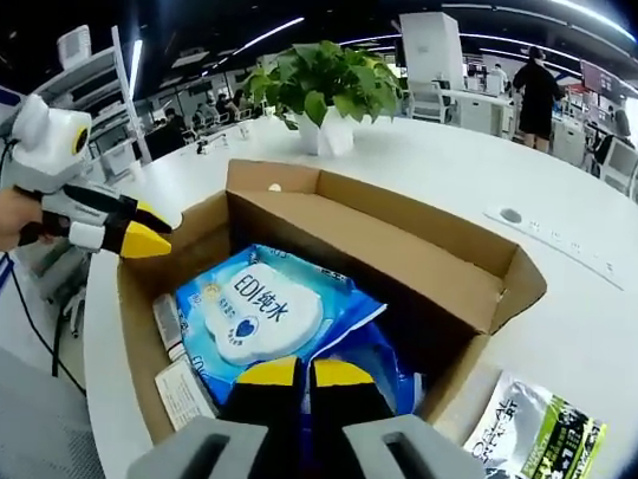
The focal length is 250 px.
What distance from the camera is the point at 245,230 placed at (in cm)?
27.6

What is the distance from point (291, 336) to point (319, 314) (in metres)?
0.02

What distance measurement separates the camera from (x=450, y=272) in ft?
0.58

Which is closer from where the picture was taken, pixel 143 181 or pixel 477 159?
pixel 477 159

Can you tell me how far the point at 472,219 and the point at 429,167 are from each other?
20.6cm

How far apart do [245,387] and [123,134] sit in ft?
16.82

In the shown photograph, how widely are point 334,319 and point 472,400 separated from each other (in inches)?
5.25

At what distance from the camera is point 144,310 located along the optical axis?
198mm

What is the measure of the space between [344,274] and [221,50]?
22.160 ft

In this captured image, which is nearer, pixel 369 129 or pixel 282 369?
pixel 282 369

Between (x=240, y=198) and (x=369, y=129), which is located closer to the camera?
(x=240, y=198)

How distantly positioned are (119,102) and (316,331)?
358.4 centimetres

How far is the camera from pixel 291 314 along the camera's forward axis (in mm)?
148

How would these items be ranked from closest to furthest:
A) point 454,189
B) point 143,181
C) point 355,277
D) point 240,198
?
point 355,277 < point 240,198 < point 454,189 < point 143,181

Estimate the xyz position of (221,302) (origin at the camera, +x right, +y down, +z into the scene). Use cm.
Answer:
(-7.7, 4.9, 18.2)

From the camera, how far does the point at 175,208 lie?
507 mm

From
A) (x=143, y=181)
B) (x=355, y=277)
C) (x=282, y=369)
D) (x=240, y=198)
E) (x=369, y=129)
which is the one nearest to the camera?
(x=282, y=369)

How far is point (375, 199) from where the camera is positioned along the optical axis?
12.26 inches

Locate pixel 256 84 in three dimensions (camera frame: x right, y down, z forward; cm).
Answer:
(-14.5, -37.9, 50.9)

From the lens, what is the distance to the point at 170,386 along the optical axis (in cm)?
11.5

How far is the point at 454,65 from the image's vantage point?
3.62 metres

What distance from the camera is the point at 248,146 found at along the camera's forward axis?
87.7cm

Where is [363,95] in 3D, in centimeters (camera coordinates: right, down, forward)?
(10.2, -32.0, 48.1)
